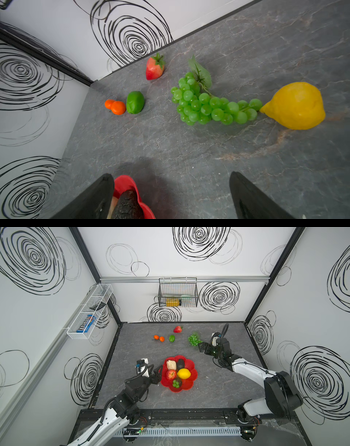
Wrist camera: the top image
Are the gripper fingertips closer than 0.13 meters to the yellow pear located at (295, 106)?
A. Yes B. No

B

